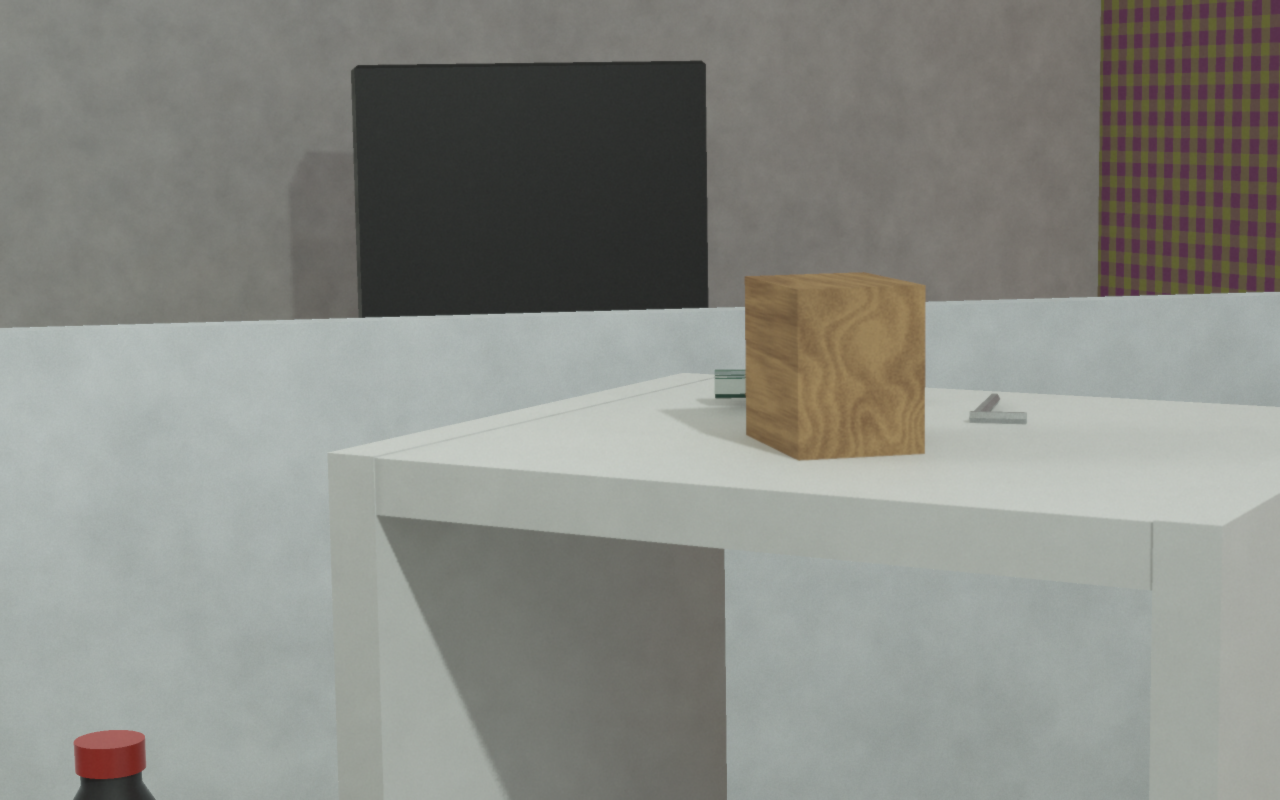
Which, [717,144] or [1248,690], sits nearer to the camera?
[1248,690]

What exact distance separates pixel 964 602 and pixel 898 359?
0.615 metres

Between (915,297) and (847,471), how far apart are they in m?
0.058

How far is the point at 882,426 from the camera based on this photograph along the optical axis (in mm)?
666

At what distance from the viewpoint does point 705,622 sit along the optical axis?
0.863m

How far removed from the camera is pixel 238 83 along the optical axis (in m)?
3.278

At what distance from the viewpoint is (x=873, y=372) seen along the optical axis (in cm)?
66.4

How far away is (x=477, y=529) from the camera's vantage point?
0.728 meters

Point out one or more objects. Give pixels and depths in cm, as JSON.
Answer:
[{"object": "block", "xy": [835, 365], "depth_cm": 66.1}]

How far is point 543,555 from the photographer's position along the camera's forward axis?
30.01 inches

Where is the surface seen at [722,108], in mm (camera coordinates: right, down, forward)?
(129, -457, 3602)

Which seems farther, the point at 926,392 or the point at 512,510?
the point at 926,392

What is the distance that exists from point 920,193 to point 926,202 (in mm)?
19

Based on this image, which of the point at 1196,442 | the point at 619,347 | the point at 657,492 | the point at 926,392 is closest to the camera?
the point at 657,492

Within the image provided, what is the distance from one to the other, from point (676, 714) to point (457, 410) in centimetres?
39.0

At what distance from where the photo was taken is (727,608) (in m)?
1.240

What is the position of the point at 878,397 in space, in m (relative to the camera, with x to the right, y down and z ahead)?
(0.069, -0.001, 0.665)

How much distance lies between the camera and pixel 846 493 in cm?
60.7
